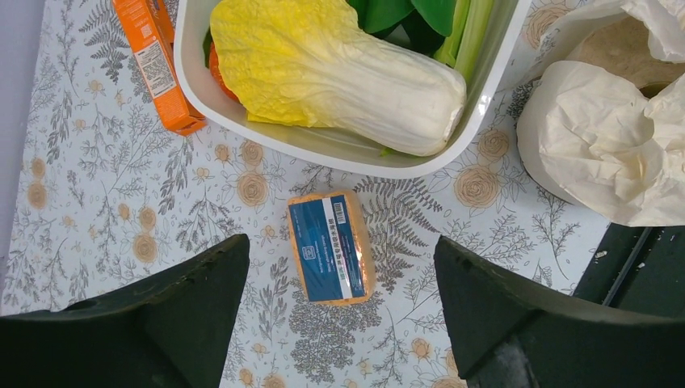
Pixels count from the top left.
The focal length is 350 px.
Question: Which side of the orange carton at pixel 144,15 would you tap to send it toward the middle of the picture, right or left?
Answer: Left

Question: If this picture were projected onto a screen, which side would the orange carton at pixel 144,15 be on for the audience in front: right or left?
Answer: Left

